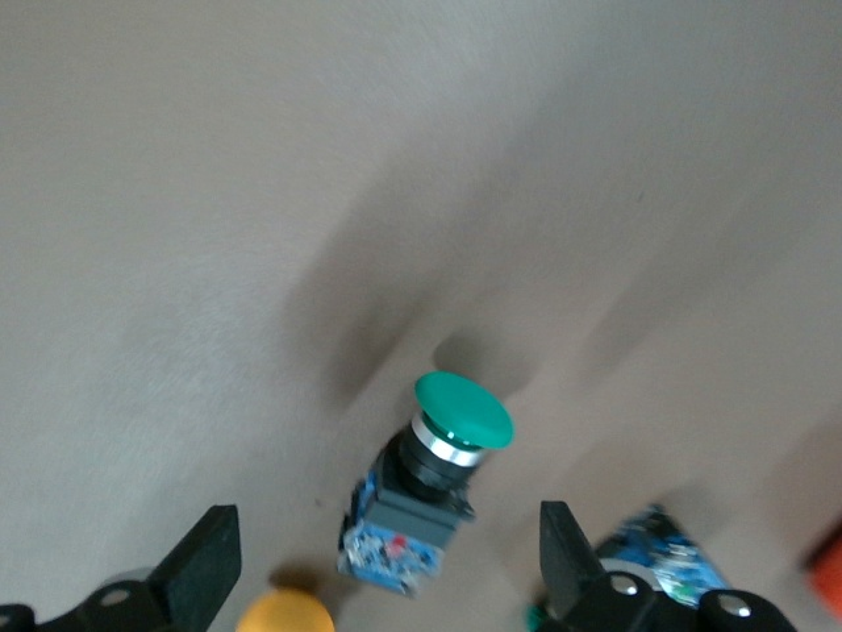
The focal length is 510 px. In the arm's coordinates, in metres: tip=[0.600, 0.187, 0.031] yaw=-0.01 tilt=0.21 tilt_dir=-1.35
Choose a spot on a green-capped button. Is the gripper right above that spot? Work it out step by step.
Green-capped button: pixel (428, 489)
Where the gripper would land: (393, 484)
Offset right in the picture ~ 0.012 m
Offset up in the picture ~ -0.002 m
Picture right, in the arm's axes = (cos(yaw), sin(yaw)) = (cos(-0.01), sin(-0.01)) = (1.000, -0.010)
Picture up, in the arm's axes = (-sin(yaw), cos(yaw)) = (0.010, 1.000)
Move = offset right * picture right + offset up * picture up = 0.012 * (1.000, -0.010) + (-0.002) * (0.010, 1.000) = (0.012, -0.002) m
Target = tip + move = (0.600, 0.187) + (0.012, -0.002) = (0.612, 0.185) m
Distance to move = sqrt(0.012**2 + (-0.002)**2) = 0.012 m
Lined up (within 0.02 m)? 0.012 < 0.02, so yes
